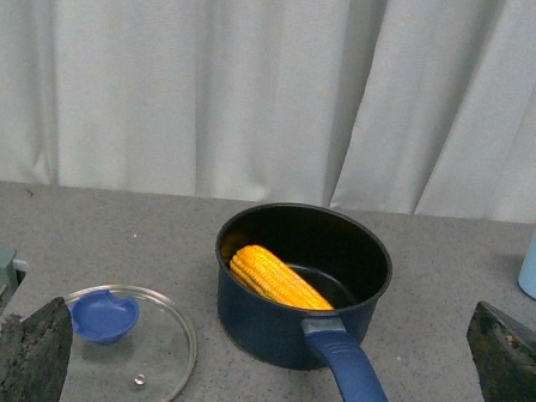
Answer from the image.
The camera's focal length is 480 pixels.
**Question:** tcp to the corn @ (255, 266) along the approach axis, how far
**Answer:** 0.330m.

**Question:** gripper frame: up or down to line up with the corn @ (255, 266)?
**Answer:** Down.

